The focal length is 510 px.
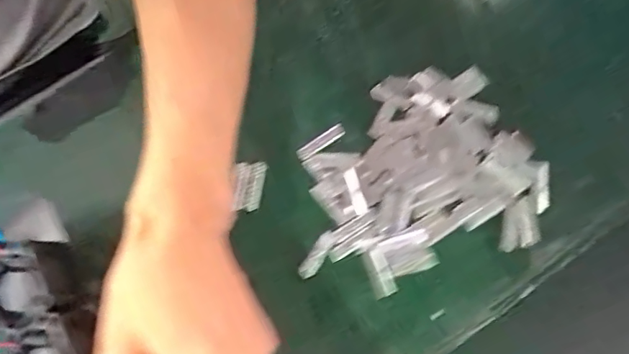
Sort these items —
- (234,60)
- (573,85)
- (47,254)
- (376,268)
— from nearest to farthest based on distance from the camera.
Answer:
1. (47,254)
2. (234,60)
3. (376,268)
4. (573,85)

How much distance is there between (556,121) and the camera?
1.910 ft

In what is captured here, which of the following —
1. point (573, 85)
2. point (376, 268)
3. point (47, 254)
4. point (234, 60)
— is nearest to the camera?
point (47, 254)

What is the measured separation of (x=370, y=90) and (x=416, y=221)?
9.2cm

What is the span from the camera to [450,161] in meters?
0.352

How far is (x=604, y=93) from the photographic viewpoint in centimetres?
50.9

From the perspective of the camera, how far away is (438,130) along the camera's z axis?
0.355m

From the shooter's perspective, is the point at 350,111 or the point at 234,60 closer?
the point at 234,60

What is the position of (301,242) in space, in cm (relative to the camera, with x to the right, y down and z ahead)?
(-0.9, 4.2, 32.5)

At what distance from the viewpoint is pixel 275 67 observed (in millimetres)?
354

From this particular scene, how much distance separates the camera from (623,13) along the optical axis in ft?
1.436

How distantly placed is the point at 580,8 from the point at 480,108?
20.0 cm

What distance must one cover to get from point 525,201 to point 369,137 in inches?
4.33

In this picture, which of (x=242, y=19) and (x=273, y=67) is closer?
(x=242, y=19)

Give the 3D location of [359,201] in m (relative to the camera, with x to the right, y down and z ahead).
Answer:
(0.028, 0.017, 0.334)

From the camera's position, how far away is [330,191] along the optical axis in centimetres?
33.4

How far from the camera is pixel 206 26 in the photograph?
11.03 inches

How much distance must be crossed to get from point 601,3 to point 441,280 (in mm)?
284

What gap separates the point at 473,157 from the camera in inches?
14.08

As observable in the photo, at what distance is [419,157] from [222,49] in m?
0.148

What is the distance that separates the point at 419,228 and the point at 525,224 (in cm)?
6.8

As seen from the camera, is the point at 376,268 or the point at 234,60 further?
the point at 376,268

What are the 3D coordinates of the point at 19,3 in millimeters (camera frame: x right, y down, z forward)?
(-239, -140, 407)
